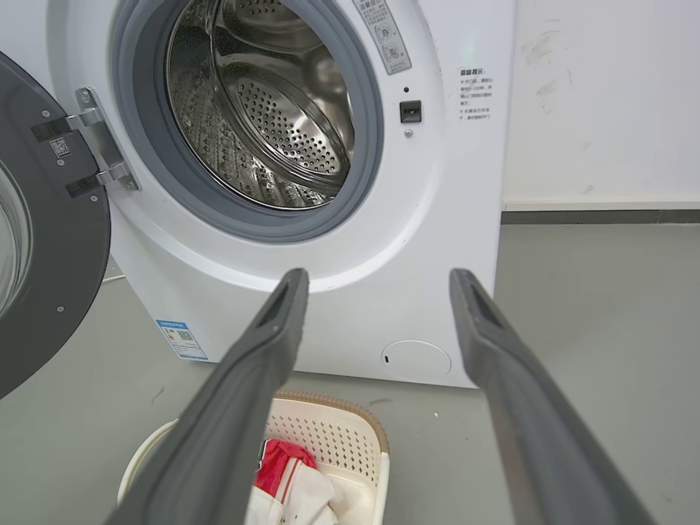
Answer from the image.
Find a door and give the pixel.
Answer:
(71, 240)
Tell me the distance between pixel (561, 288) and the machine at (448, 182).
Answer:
About 569 millimeters
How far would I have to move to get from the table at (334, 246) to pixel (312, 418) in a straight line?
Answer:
Not visible
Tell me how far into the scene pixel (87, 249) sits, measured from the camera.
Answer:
About 497 millimeters
